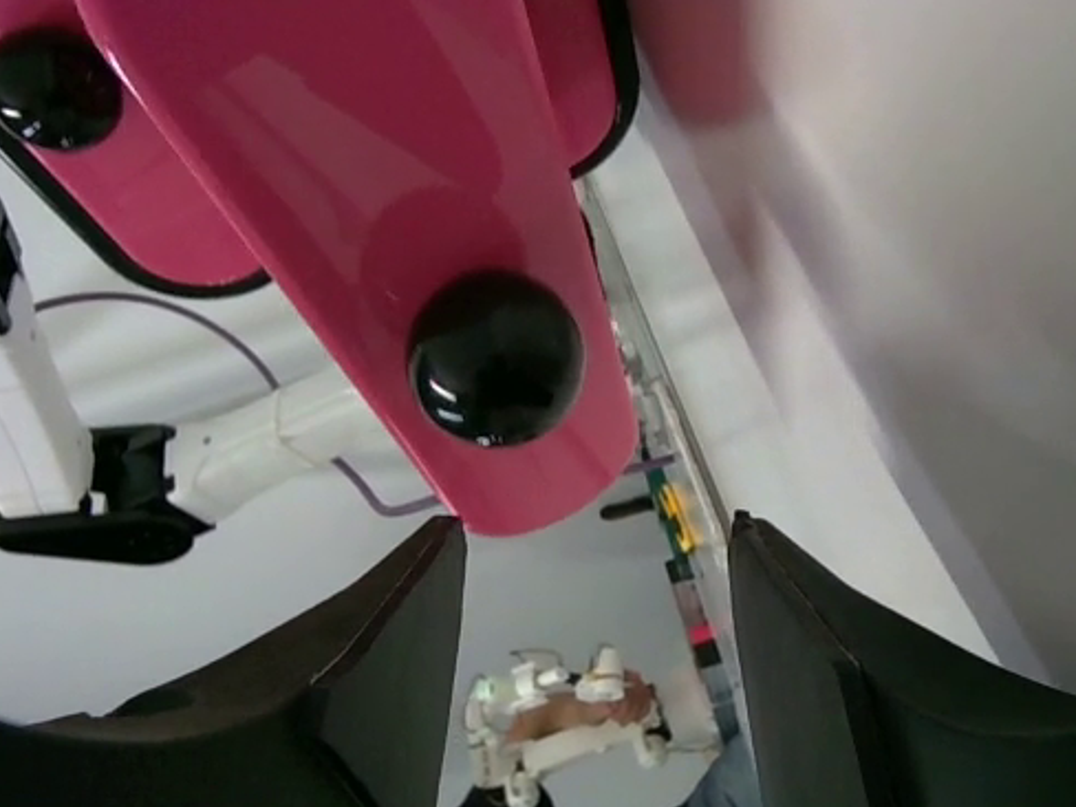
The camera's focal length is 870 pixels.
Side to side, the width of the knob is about 3 cm.
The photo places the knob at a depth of 14 cm.
